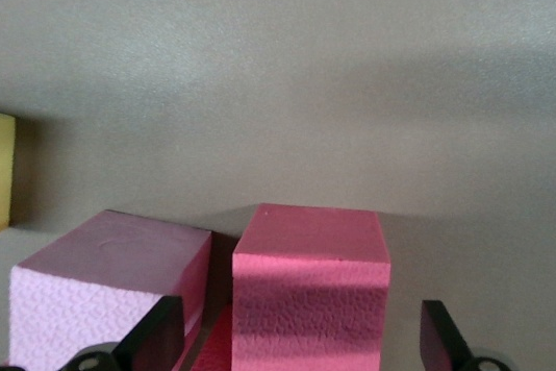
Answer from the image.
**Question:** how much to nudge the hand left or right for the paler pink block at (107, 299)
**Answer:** Taken left-right from the claw, the paler pink block at (107, 299) is located 7.4 cm to the left.

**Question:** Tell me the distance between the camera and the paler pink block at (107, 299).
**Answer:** From where the picture was taken, the paler pink block at (107, 299) is about 15.4 cm away.

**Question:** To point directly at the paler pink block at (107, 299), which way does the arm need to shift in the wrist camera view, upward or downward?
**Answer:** For the fingers to point right at the paler pink block at (107, 299), the wrist-cam view says move up.

